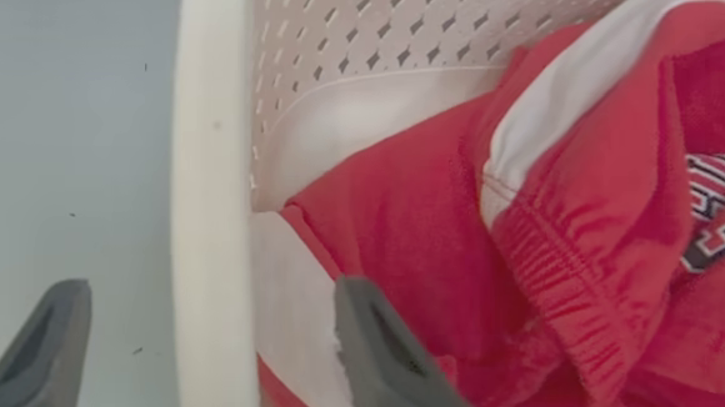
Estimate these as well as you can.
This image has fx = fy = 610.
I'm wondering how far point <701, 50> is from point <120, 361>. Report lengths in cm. Roughly 22.6 cm.
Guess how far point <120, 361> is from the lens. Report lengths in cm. About 24.1 cm.
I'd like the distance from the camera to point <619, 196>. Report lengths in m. The depth is 0.160 m.
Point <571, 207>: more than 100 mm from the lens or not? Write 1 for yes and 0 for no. 1
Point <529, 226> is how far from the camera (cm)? About 16.4 cm.
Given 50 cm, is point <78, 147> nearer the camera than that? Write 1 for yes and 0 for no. 1
